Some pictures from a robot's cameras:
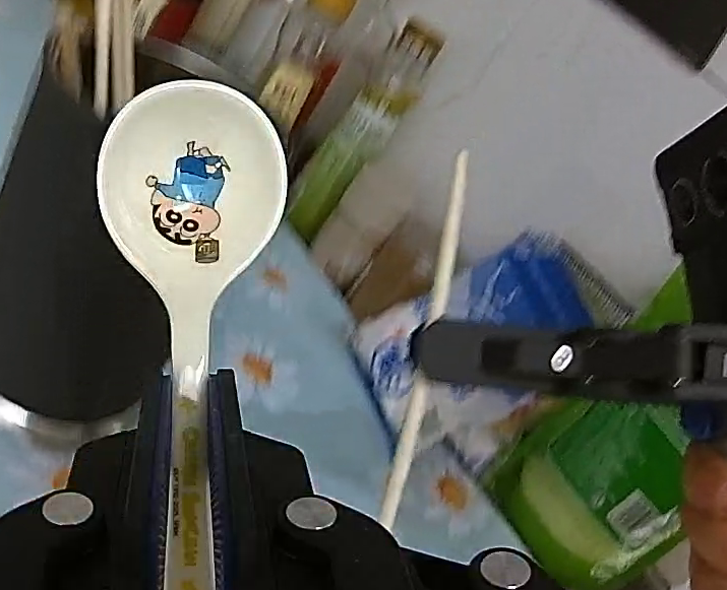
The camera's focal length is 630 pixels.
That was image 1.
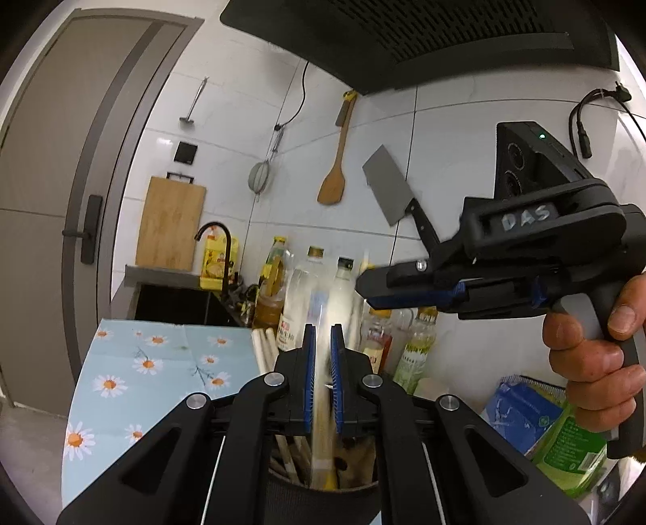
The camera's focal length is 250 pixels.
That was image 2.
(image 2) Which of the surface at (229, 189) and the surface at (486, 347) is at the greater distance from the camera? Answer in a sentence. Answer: The surface at (229, 189) is farther.
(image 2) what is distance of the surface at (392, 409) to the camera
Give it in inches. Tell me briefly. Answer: Close to 2.6 inches.
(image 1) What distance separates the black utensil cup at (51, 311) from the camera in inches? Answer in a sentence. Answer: The camera is 8.6 inches from the black utensil cup at (51, 311).
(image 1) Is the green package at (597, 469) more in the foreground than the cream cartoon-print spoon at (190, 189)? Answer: nope
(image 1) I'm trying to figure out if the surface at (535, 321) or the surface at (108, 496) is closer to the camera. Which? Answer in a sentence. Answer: It's the surface at (108, 496).
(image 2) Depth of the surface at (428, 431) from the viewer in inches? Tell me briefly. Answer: Roughly 2.5 inches.
